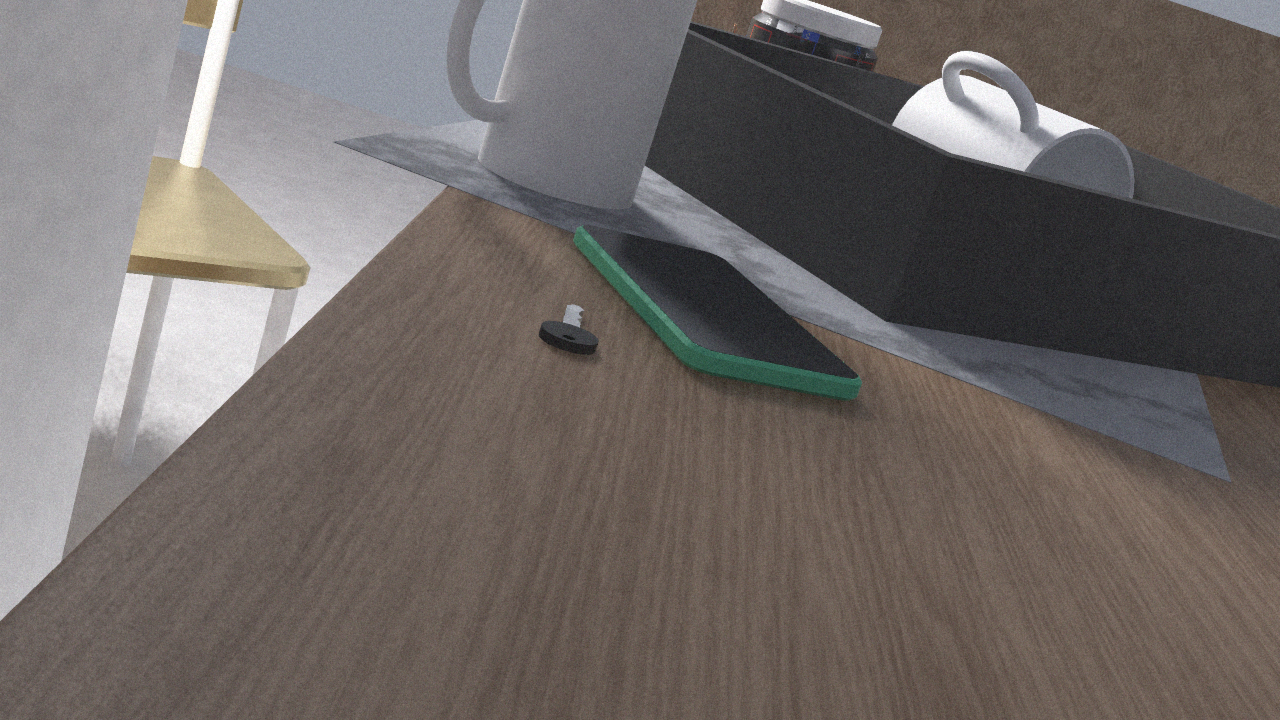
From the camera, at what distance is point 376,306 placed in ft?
1.553

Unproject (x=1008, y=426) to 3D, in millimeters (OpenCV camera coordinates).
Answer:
(135, 24, 572)

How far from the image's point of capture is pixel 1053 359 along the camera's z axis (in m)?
0.707

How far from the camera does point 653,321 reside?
0.540 m

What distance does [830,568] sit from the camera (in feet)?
1.275

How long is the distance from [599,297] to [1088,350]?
286mm

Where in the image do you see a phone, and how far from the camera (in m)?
(715, 315), 0.556 m

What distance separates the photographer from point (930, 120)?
905 mm

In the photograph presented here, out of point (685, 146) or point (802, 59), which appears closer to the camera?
point (685, 146)

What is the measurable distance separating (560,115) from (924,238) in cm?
16.8

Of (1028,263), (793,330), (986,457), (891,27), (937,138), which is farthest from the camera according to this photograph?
(891,27)

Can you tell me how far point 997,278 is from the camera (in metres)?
0.692

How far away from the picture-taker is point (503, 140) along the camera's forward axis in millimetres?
706

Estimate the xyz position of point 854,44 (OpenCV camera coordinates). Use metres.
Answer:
(0.138, -0.203, 1.006)

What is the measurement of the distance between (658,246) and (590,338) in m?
0.141

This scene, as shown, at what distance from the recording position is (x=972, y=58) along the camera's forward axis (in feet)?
2.825

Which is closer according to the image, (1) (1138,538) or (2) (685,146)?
(1) (1138,538)

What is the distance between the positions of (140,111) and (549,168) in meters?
0.597
